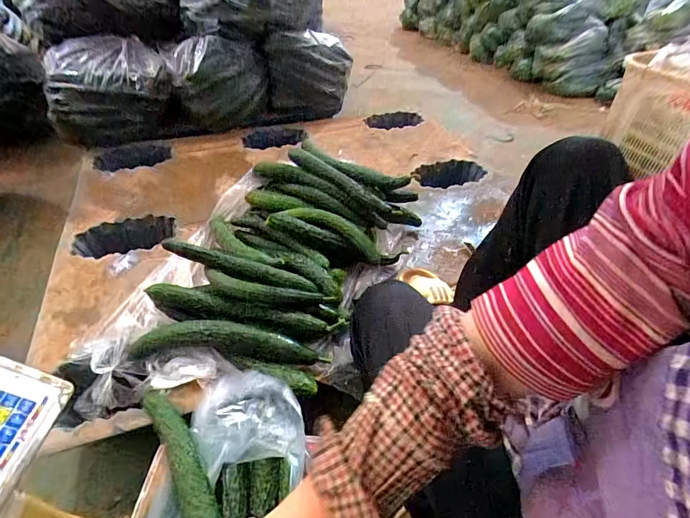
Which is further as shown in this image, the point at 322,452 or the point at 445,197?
the point at 445,197

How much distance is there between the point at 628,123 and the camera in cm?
127.6

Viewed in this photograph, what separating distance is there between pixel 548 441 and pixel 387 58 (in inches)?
90.81

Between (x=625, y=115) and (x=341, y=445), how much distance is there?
4.993ft

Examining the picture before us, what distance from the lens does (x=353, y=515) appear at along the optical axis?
24.7 cm

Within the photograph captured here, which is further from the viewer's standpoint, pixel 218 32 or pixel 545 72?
pixel 545 72

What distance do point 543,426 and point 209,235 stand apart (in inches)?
32.55

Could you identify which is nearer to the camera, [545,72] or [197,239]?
[197,239]

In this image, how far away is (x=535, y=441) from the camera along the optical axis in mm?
326

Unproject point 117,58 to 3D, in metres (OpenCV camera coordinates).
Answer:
(-0.745, -0.656, 1.214)

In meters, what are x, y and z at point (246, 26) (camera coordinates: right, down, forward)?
(-0.323, -0.762, 1.220)

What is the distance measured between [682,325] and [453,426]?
0.484 feet

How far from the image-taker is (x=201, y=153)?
4.246ft

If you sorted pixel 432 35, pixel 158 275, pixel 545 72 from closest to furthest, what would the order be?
1. pixel 158 275
2. pixel 545 72
3. pixel 432 35

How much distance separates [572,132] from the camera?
172.6cm

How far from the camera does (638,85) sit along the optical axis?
48.26 inches

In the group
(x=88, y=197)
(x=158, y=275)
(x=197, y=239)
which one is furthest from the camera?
(x=88, y=197)

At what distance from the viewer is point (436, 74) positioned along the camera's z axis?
2079mm

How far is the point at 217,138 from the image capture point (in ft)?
4.563

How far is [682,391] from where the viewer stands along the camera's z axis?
0.616 feet

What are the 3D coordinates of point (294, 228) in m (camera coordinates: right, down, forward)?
(-0.113, -0.068, 0.828)

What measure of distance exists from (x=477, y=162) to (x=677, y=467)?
1.162m

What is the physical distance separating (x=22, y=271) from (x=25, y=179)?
1.249 ft
